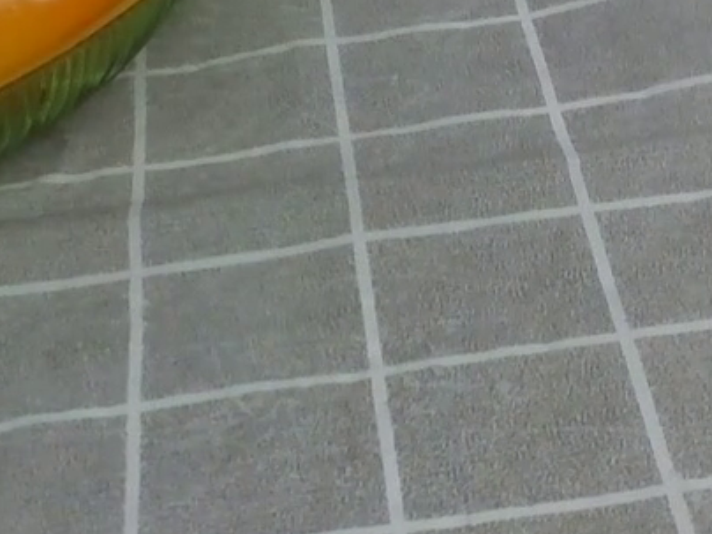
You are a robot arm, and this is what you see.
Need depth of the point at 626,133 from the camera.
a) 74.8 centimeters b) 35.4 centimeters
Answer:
b) 35.4 centimeters
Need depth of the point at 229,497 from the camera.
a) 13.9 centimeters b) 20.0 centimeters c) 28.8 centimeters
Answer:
c) 28.8 centimeters
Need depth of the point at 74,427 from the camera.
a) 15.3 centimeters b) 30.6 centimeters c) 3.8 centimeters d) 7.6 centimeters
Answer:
b) 30.6 centimeters
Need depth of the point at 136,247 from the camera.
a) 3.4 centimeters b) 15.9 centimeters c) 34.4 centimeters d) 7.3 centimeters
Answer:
c) 34.4 centimeters
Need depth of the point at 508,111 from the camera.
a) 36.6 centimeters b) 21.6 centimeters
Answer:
a) 36.6 centimeters
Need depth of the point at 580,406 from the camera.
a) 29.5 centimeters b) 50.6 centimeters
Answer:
a) 29.5 centimeters
